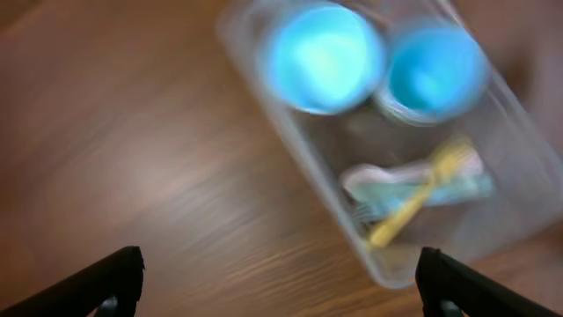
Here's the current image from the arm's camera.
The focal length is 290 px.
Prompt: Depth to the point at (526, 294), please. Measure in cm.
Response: 32.1 cm

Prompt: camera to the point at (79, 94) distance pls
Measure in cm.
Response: 43.9 cm

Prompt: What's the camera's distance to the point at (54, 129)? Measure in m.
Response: 0.447 m

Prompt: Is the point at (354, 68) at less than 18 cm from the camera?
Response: no

